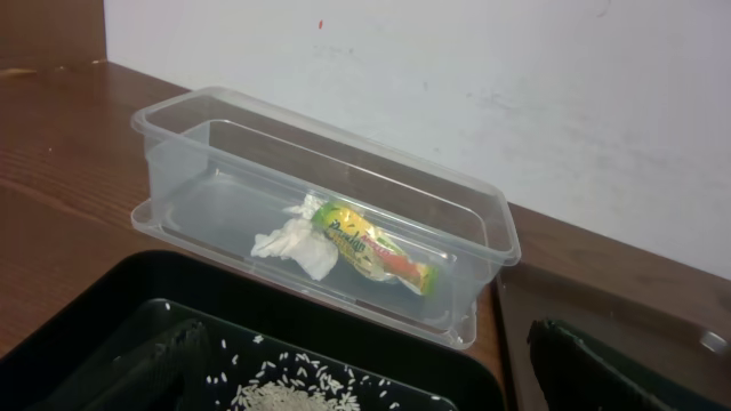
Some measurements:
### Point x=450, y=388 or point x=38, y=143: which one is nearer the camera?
Point x=450, y=388

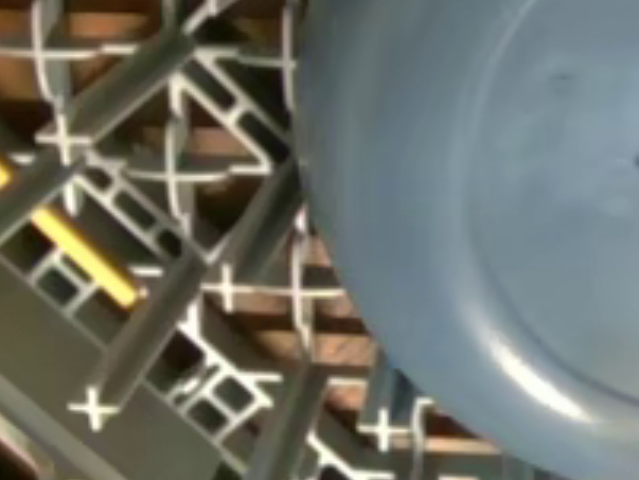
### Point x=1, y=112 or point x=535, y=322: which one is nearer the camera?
Point x=535, y=322

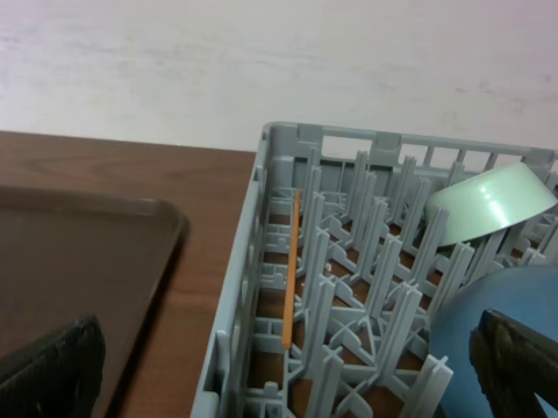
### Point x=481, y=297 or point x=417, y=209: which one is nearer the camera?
Point x=481, y=297

